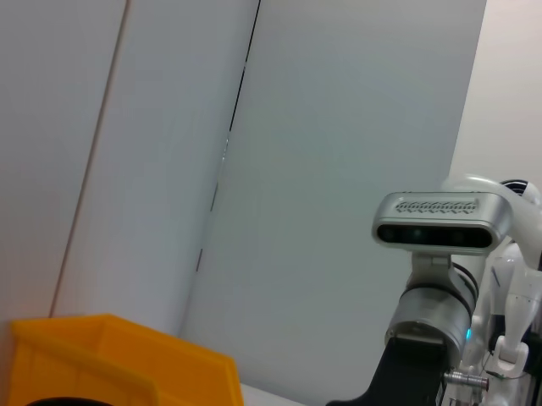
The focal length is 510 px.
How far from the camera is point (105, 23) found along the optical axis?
1.812 ft

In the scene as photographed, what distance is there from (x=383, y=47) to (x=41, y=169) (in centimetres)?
62.0

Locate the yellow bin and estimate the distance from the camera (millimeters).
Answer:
(111, 364), 458 millimeters

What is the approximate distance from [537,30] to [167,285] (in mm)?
2250

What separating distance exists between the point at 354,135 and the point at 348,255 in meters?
0.209

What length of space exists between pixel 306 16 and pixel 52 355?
2.357 feet

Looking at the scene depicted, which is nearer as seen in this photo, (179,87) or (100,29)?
(100,29)

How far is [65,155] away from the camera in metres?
0.537

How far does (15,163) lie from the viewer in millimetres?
479

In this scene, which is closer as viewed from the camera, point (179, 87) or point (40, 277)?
point (40, 277)

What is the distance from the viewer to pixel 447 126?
858 mm

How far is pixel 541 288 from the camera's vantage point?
181.0 cm

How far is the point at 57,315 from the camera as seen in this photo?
1.913ft

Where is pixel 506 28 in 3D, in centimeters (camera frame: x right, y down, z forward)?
(109.7, -80.7, 236.9)

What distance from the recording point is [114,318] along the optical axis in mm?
629

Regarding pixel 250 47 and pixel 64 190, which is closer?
pixel 64 190

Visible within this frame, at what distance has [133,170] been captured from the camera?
0.666 meters

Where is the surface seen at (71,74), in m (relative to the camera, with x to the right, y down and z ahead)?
(-0.194, -0.132, 0.521)
